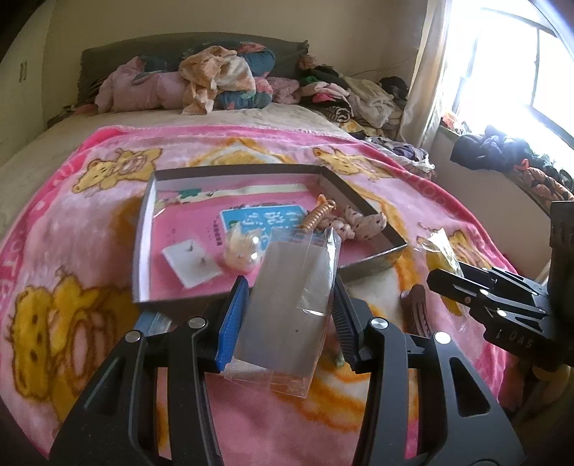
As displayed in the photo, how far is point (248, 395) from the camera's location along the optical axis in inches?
5.08

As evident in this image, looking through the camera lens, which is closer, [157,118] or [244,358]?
[244,358]

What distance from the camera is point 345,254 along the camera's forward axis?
270 mm

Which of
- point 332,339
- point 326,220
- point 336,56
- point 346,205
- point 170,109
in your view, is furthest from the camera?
point 336,56

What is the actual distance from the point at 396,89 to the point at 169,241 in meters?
2.263

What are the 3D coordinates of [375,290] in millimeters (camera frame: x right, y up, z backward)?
(102, -72, -231)

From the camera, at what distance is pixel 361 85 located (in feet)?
5.102

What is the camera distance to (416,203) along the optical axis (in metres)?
0.451

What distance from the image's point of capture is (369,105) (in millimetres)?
1458

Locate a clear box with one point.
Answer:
(294, 305)

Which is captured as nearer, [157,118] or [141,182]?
[141,182]

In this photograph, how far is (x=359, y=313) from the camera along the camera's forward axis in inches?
3.36

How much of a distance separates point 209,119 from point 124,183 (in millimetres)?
604

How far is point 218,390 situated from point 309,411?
7.1cm

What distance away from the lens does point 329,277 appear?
0.375 feet

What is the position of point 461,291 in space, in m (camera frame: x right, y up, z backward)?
(0.123, -0.044, -0.114)

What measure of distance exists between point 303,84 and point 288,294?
1.852 meters

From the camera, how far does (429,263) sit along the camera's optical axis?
0.144 meters
